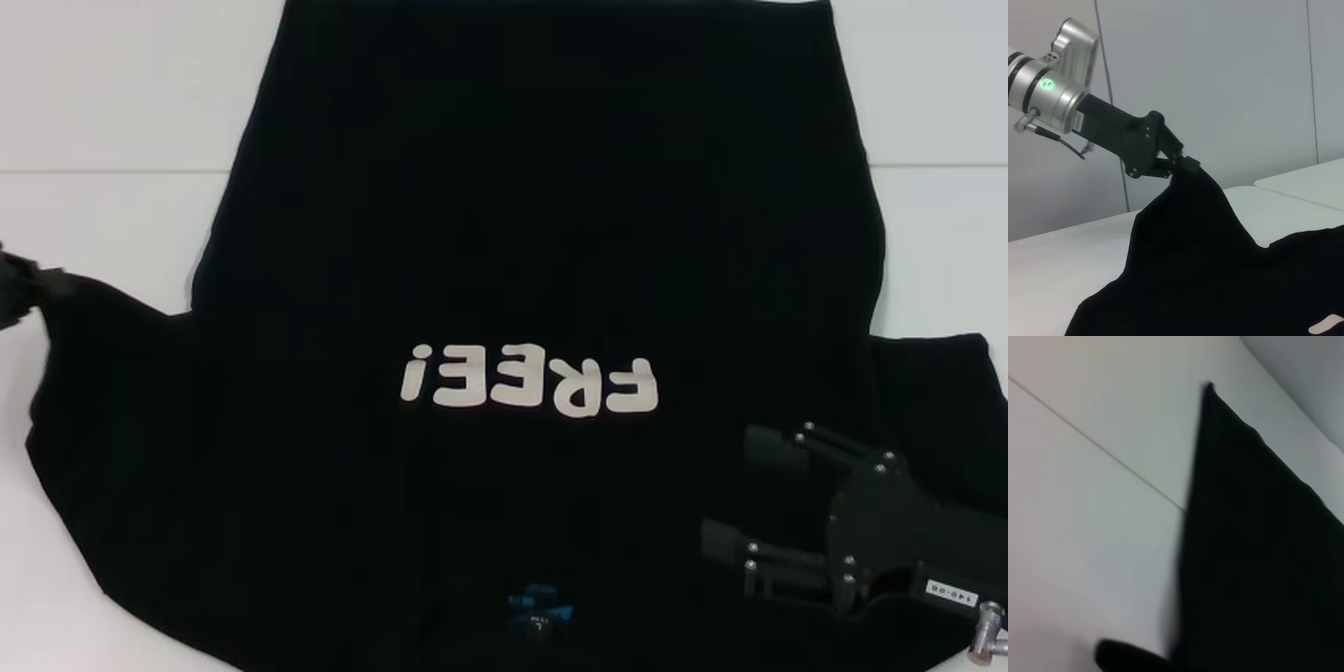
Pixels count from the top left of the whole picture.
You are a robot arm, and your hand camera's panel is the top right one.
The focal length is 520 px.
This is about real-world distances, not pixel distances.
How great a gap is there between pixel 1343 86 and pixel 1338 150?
13.0cm

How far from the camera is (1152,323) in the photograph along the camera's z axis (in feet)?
1.489

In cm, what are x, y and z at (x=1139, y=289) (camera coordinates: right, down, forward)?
(-3.6, 12.0, 52.0)

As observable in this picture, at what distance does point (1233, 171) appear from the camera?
3.188 ft

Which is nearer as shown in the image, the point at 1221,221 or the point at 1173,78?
the point at 1221,221

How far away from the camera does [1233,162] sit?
0.969 meters

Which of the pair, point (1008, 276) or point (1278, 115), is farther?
point (1278, 115)

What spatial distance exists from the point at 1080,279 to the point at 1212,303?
18.1cm

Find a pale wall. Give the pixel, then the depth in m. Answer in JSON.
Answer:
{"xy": [1282, 54], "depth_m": 0.962}

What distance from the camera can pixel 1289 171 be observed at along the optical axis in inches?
39.84

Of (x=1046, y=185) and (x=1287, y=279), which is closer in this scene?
(x=1287, y=279)

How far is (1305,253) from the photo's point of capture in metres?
0.557

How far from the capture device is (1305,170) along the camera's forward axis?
37.56 inches

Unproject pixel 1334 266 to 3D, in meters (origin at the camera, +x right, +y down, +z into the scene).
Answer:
(0.162, 0.100, 0.520)

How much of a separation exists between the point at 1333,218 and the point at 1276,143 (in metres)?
0.341

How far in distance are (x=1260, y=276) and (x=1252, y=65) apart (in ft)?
1.727

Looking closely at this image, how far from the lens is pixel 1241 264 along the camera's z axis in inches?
21.50

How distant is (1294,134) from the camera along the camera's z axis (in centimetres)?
100.1
